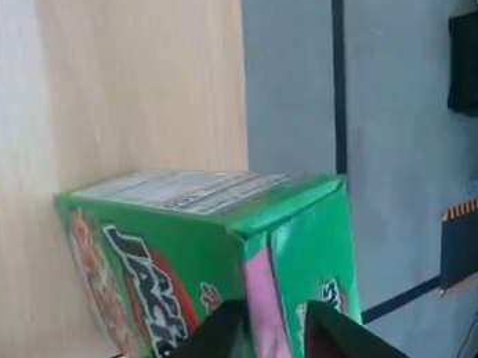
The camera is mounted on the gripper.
**What's the lateral misalignment of the matte green cardboard cereal box at (201, 289) relative to the jaws? No need to be exact. Reply in plain English.**
The off-center distance of the matte green cardboard cereal box at (201, 289) from the gripper centerline is 2 centimeters to the left.

